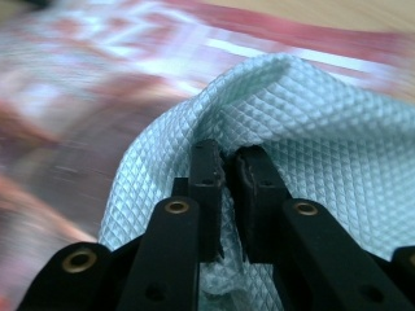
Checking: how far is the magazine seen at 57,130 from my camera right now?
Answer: 5.2 in
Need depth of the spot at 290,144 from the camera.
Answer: 3.9 in
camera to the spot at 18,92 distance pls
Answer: 5.4 in
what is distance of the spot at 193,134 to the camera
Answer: 3.8 in
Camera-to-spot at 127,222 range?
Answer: 3.6 in
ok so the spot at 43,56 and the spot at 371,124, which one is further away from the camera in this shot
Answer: the spot at 43,56
